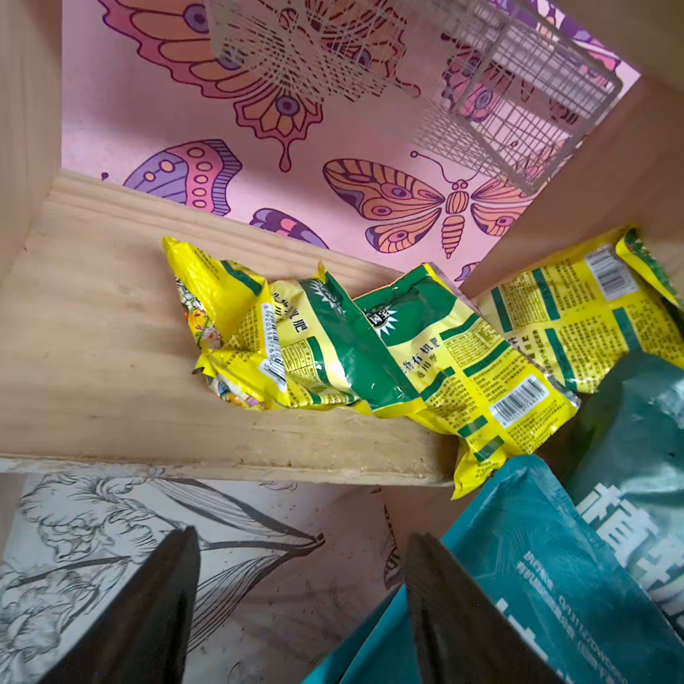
the yellow-and-green plastic fertilizer bag at 273,333 lateral offset from the gripper axis (centimeters; count right as positive) ... -1.3
forward gap from the fingertips along the gripper's axis to the barcode at 524,397 (centimeters) ... 13.8
vertical aim offset for the yellow-and-green plastic fertilizer bag at 273,333, gripper frame (centimeters; positive means down) ... -1.4
the yellow fertilizer bag at 593,307 offset left or right of the gripper (centimeters; positive means right) ... +19.2
TCP to the yellow fertilizer bag at 593,307 along tool axis (centimeters) ... 17.2
